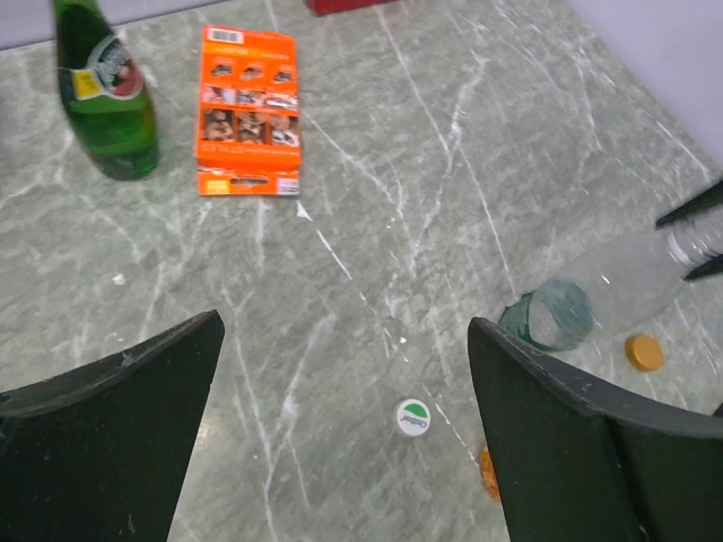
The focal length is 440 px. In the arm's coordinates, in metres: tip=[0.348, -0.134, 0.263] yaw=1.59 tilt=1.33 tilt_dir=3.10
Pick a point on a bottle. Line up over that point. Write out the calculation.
Bottle: pixel (102, 85)
Spot straight below the gripper: (283, 418)
Error right in the picture ≈ -0.157 m
Error up in the picture ≈ 0.206 m
Picture right, in the arm's axes = (cos(yaw), sin(yaw)) = (cos(1.59), sin(1.59)) = (-0.019, 1.000)
Picture up, in the arm's axes = (-sin(yaw), cos(yaw)) = (-1.000, -0.019)
Move = error right × picture right + error up × picture up = -0.157 × (-0.019, 1.000) + 0.206 × (-1.000, -0.019) = (-0.203, -0.161) m
Goal = tip + move = (0.348, -0.134) + (-0.203, -0.161) = (0.145, -0.295) m
Distance to move = √((-0.203)² + (-0.161)²) = 0.259 m
Lined up before the move (within 0.02 m)? 0.259 ≥ 0.02, so no
